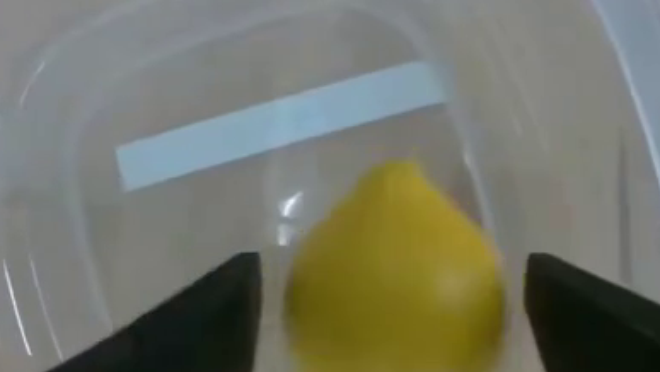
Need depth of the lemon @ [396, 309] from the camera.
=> 10.0 cm
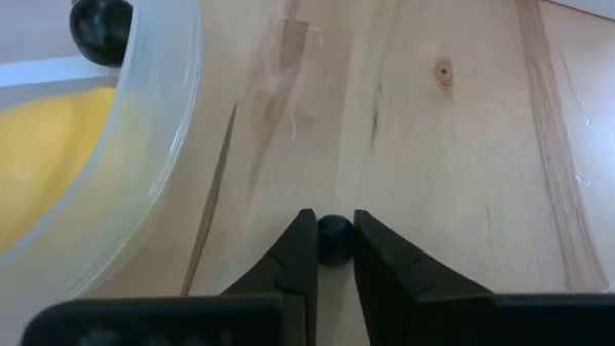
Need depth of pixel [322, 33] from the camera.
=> 15.1 cm
